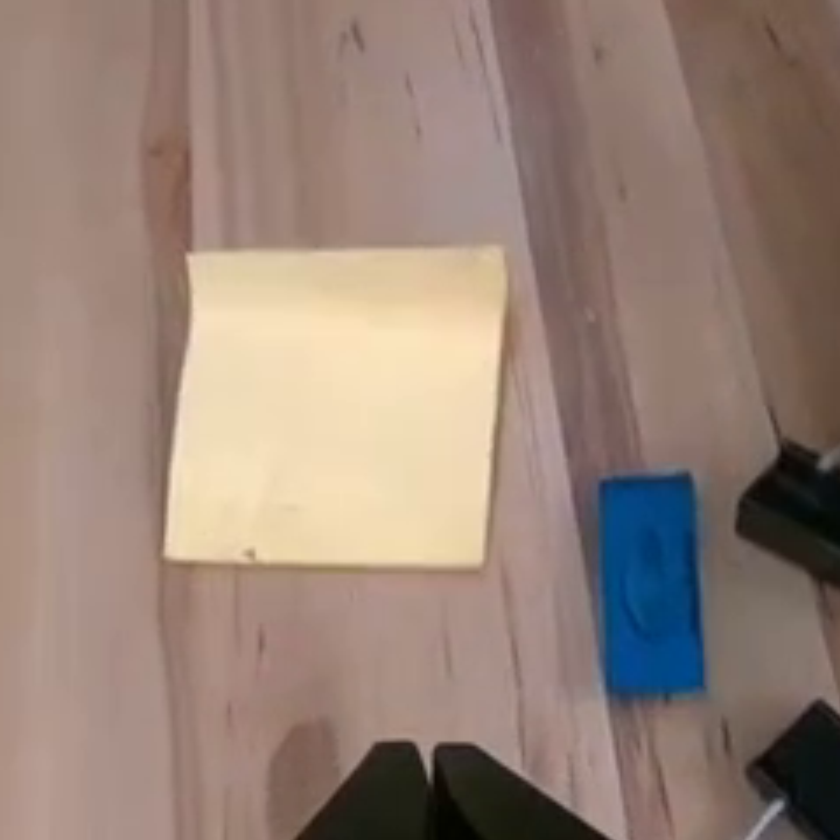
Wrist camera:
Can I get the width of the small blue rectangular block (cm)?
Answer:
1.9 cm
